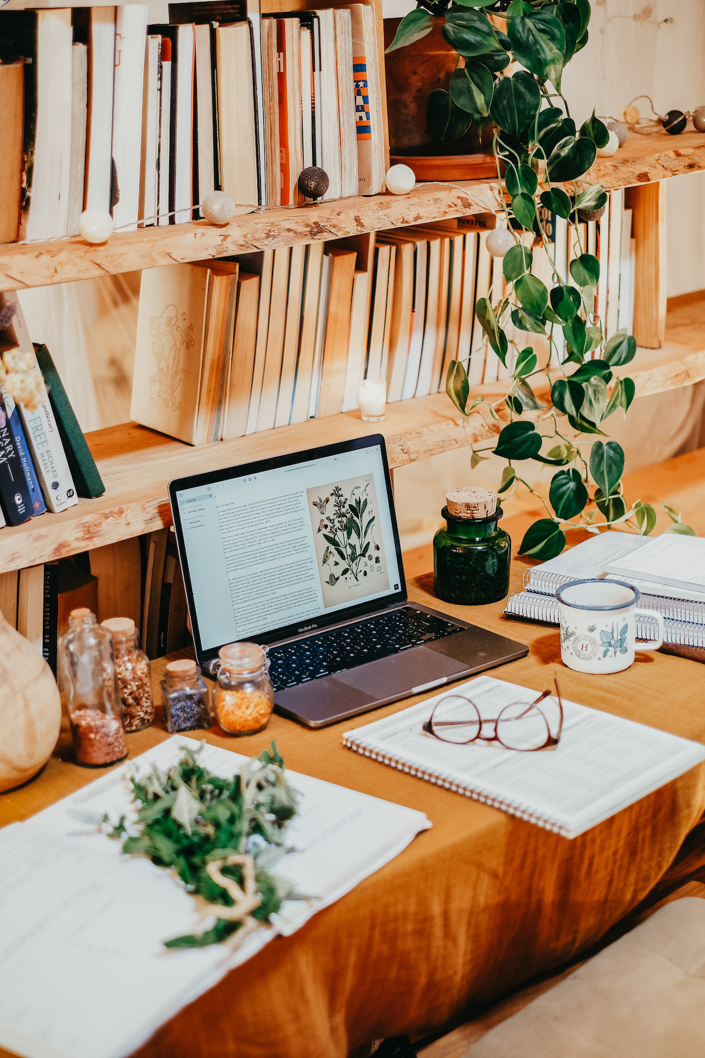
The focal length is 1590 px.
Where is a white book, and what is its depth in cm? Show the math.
Pixel: (150, 131)
Edges: (146, 224), (152, 34)
Size in the image = √((152 − 146)² + (224 − 34)²) = 190 px
Real size ≈ 19.8 cm
Distance from the camera = focal length × real size ÷ size in the image = 1590 × 19.8 ÷ 190 = 165.7 cm
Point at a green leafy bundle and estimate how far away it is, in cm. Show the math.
Pixel: (215, 830)
Edges: (185, 750), (255, 920)
Size in the image = √((255 − 185)² + (920 − 750)²) = 184 px
Real size ≈ 16.3 cm
Distance from the camera = focal length × real size ÷ size in the image = 1590 × 16.3 ÷ 184 = 140.9 cm
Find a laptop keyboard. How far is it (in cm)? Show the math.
Pixel: (354, 646)
Edges: (269, 670), (457, 625)
Size in the image = √((457 − 269)² + (670 − 625)²) = 193 px
Real size ≈ 21.7 cm
Distance from the camera = focal length × real size ÷ size in the image = 1590 × 21.7 ÷ 193 = 178.8 cm
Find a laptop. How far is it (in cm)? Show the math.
Pixel: (318, 583)
Edges: (191, 475), (442, 685)
Size in the image = √((442 − 191)² + (685 − 475)²) = 327 px
Real size ≈ 36.8 cm
Distance from the camera = focal length × real size ÷ size in the image = 1590 × 36.8 ÷ 327 = 178.9 cm
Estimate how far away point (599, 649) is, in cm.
170.4
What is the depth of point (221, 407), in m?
1.855
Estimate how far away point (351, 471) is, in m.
1.861
